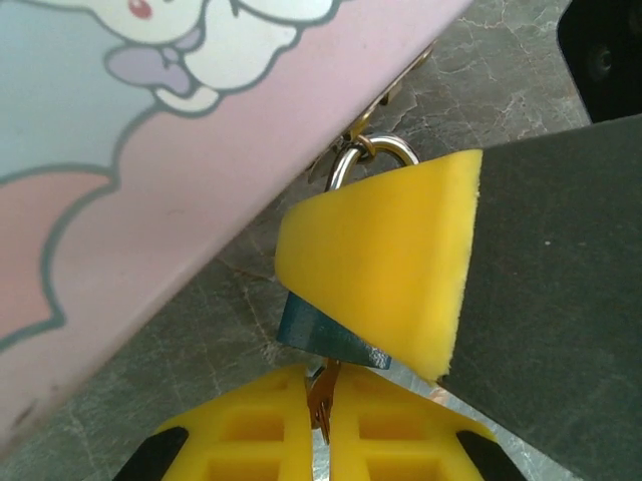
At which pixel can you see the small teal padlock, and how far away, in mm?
(323,340), 79 mm

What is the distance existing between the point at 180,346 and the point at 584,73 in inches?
5.35

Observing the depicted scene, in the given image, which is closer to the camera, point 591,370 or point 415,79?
point 591,370

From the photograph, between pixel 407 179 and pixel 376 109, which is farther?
pixel 376 109

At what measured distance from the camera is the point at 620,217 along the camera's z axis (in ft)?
0.165

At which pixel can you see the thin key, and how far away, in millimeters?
[319, 404], 81 millimeters

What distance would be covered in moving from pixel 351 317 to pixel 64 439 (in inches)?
3.23

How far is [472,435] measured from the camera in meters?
0.062

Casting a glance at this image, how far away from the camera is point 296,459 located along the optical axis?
56 millimetres

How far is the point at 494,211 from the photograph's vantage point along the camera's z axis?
0.056 meters

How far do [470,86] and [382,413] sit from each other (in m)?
0.128

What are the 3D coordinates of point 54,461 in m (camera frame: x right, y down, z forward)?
(-0.063, 0.053, 0.094)

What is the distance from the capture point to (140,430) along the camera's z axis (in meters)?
0.100

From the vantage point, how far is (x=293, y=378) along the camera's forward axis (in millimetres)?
83

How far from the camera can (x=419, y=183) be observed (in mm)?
60

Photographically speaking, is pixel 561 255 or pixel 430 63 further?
pixel 430 63

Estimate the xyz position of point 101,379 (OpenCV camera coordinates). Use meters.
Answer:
(-0.054, 0.035, 0.099)

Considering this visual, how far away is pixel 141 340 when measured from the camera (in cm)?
10.3

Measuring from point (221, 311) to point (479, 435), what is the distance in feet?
0.237
